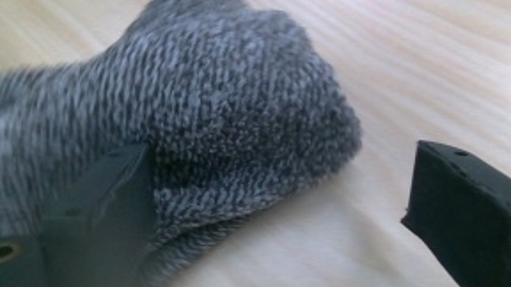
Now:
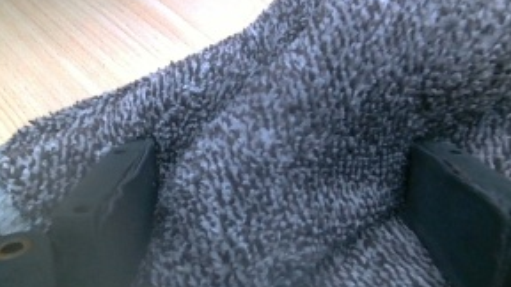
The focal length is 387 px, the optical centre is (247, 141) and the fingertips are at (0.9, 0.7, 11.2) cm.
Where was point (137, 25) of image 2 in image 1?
[44, 33]
